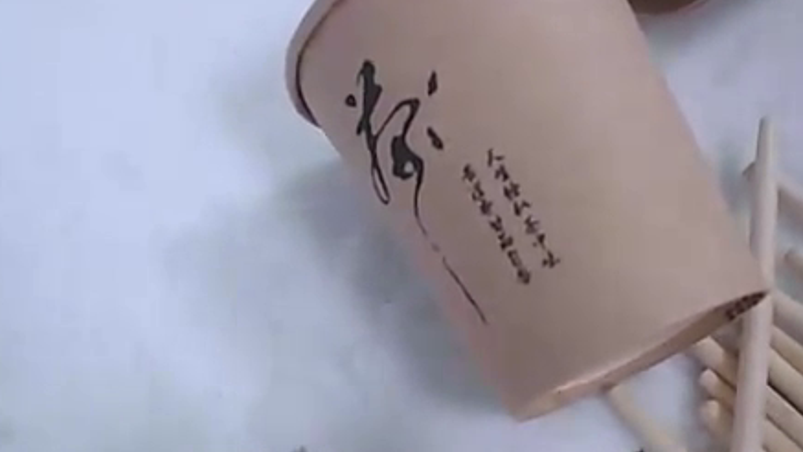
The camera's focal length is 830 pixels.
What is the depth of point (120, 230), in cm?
19.5
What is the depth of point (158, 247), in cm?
19.2
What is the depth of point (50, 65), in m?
0.216
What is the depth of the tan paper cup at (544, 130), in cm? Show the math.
Real size ≈ 5.1 cm
Opposite edges: (381, 204), (659, 79)
Size in pixels = √((659 − 381)² + (204 − 79)²) = 305 px
Distance from the camera = focal length × real size / size in pixels = 830 × 5.1 / 305 = 13.9 cm
